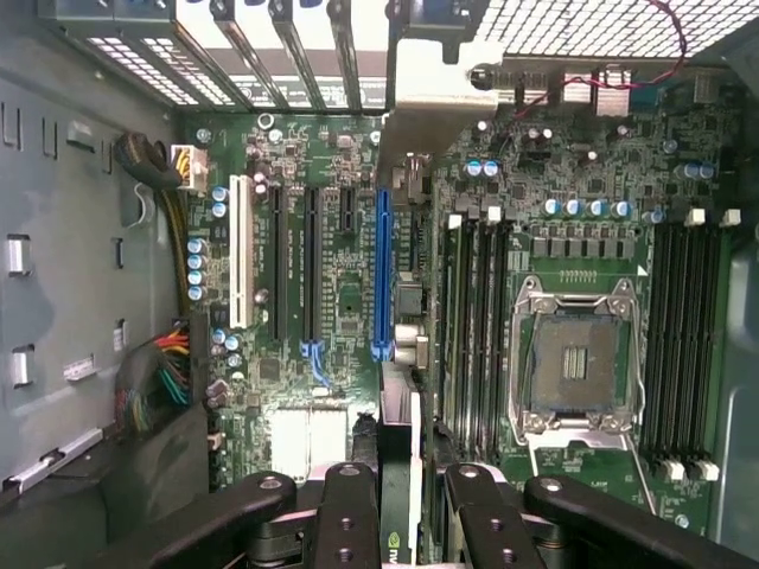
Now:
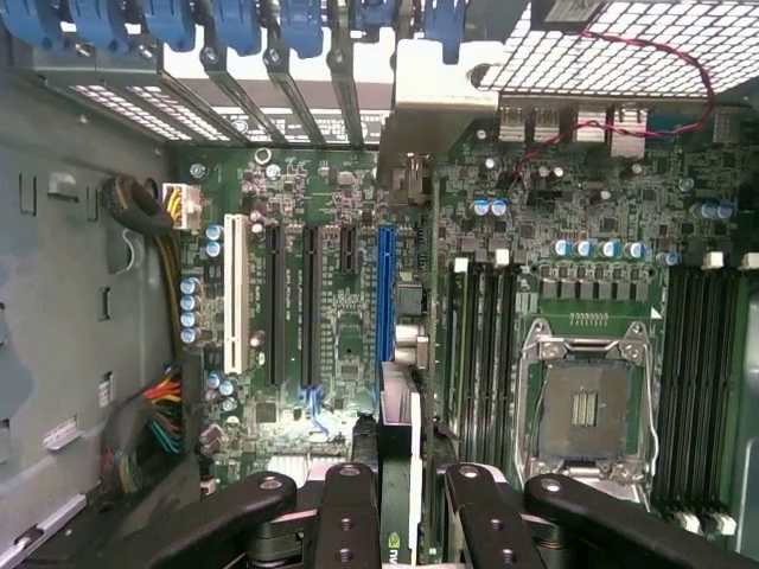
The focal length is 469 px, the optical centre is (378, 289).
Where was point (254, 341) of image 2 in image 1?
[258, 298]
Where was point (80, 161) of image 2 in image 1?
[95, 115]
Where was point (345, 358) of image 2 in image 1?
[345, 315]
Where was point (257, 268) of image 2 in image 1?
[261, 229]
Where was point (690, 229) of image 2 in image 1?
[674, 189]
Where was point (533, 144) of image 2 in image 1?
[523, 106]
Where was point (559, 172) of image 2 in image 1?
[548, 134]
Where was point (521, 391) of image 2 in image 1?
[514, 346]
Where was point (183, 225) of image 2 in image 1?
[190, 185]
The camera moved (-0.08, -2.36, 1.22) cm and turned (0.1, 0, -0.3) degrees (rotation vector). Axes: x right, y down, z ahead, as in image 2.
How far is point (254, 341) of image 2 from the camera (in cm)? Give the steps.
Same point in image 1: (258, 298)
Lens distortion: small
With the camera's turn undone = (258, 298) rotated by (-0.1, 0, 0.3) degrees = (258, 298)
Parallax in y = 298 - 341 = -43 px
Pixels from centre = 298 - 289 = 9 px
Depth = (focal length * move down - pixels from centre * move ahead) / parallax = (469 * (-2.36) - 9 * 1.22) / (-43) = (-1106.84 - 10.98) / (-43) = -1117.82 / (-43) = 26.0 cm
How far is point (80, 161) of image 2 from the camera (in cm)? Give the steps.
Same point in image 1: (95, 115)
Lens distortion: small
With the camera's turn undone = (95, 115) rotated by (-0.1, 0, 0.3) degrees = (96, 114)
Parallax in y = 114 - 161 = -47 px
Pixels from centre = 114 - 289 = -175 px
Depth = (focal length * move down - pixels from centre * move ahead) / parallax = (469 * (-2.36) - (-175) * 1.22) / (-47) = (-1106.84 - (-213.5)) / (-47) = -893.34 / (-47) = 19.0 cm
